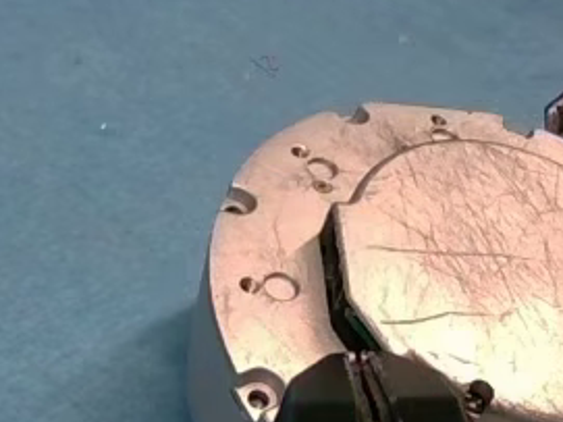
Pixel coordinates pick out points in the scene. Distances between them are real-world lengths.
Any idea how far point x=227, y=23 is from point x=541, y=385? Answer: Around 15.8 centimetres.
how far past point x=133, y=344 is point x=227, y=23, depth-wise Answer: Around 8.9 centimetres.
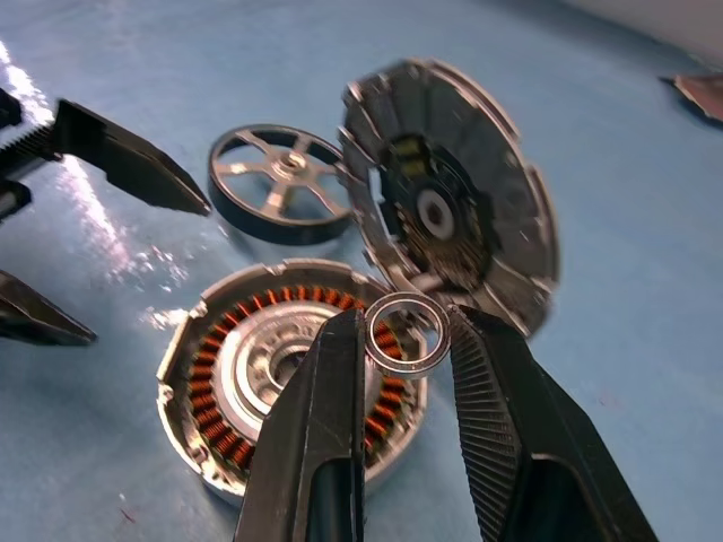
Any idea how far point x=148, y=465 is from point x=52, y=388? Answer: Around 5.7 centimetres.
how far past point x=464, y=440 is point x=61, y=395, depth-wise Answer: Around 9.5 centimetres.
